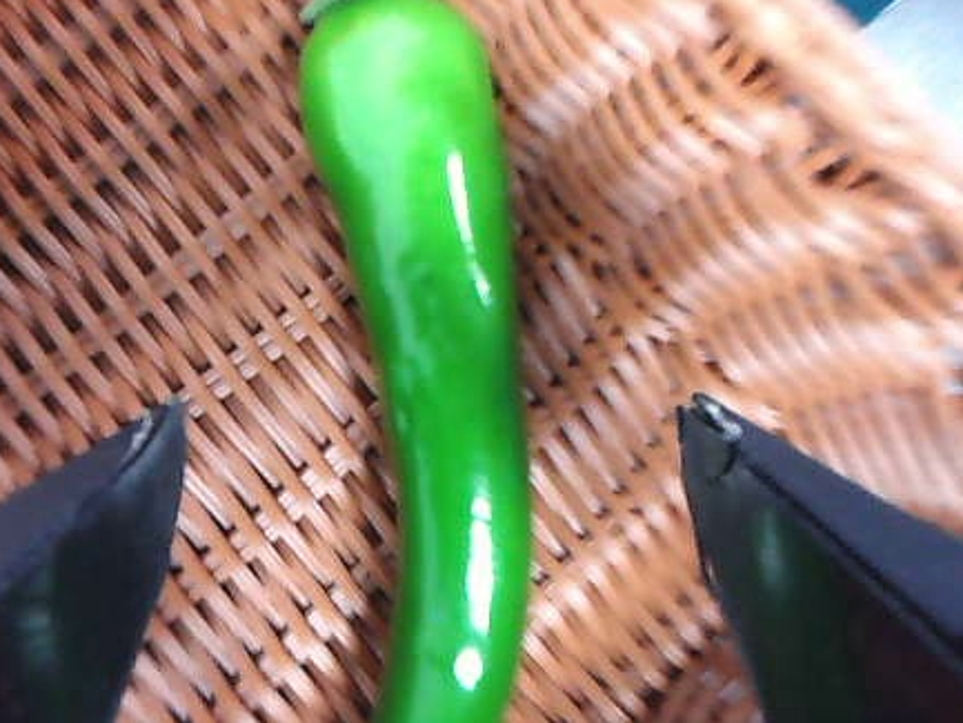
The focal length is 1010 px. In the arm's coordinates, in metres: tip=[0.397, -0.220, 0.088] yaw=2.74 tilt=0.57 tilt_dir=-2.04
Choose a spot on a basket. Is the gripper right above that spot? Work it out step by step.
Basket: pixel (775, 252)
Where the gripper would land: (432, 464)
Error right in the picture ≈ 0.056 m
Error up in the picture ≈ 0.035 m
Picture right, in the arm's axes = (cos(yaw), sin(yaw)) = (cos(2.74), sin(2.74)) = (-0.920, 0.391)
Picture up, in the arm's axes = (-sin(yaw), cos(yaw)) = (-0.391, -0.920)
Move = error right · picture right + error up · picture up = 0.056 · (-0.920, 0.391) + 0.035 · (-0.391, -0.920) = (-0.065, -0.010) m
New position = tip + move = (0.397, -0.220) + (-0.065, -0.010) = (0.332, -0.230) m
Length of the move = √((-0.065)² + (-0.010)²) = 0.066 m
Lined up (within 0.02 m)? 0.066 ≥ 0.02, so no
